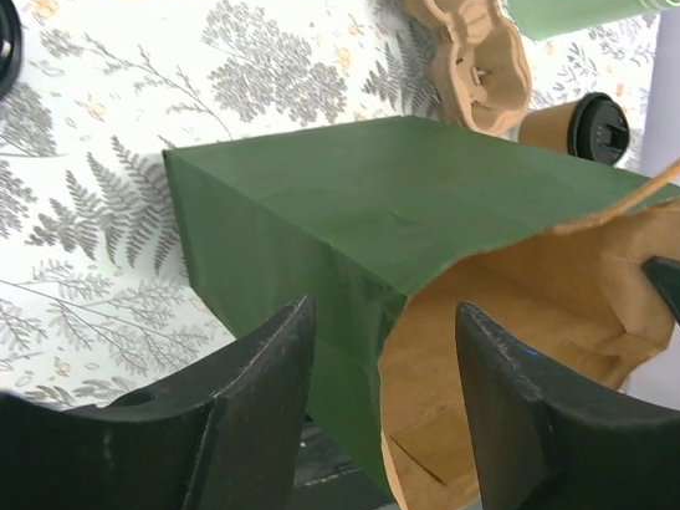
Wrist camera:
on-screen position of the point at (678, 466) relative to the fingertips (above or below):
Below.
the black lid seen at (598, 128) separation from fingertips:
43.2 cm.
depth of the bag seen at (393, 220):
19.8 cm.
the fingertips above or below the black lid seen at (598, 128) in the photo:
Below.
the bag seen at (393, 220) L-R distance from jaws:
Right by 0.3 cm.
